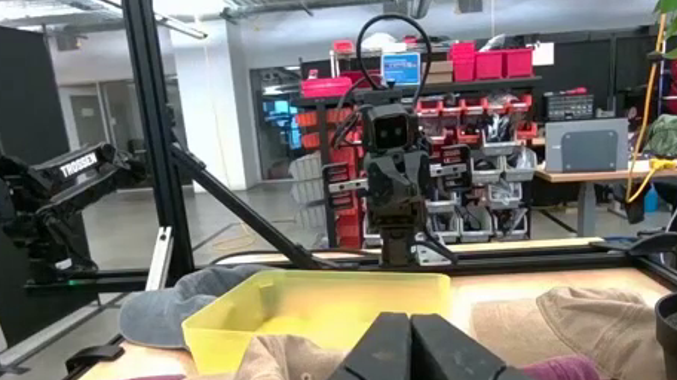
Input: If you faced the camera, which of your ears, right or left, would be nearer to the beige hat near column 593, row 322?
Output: Left
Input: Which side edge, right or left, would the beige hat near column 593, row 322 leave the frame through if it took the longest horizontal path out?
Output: Left
